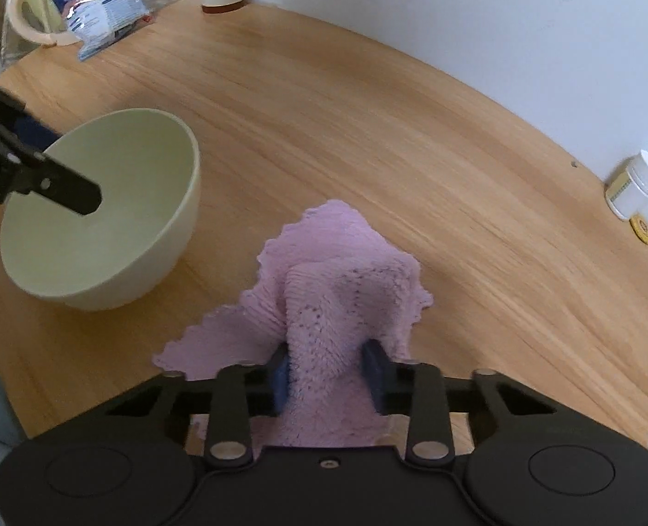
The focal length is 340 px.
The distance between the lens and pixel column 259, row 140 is 10.0in.
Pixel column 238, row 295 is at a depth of 7.5in.
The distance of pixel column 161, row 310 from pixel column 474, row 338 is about 7.2in.
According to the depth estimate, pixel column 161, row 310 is 7.2in from the camera.
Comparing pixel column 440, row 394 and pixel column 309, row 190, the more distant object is pixel column 309, row 190.
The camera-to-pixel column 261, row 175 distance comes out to 9.3in.
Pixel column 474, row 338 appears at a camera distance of 7.4in.
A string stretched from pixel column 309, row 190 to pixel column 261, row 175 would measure 1.4in.
